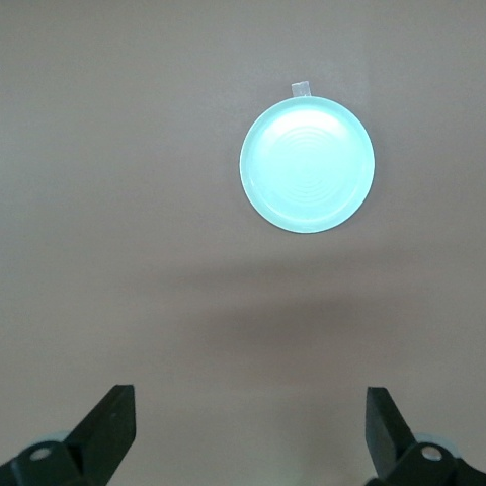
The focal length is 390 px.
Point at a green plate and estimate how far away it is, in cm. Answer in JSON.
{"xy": [308, 165], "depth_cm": 54.9}
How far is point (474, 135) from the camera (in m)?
0.535
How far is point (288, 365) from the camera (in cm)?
61.8
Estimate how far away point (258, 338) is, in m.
0.610
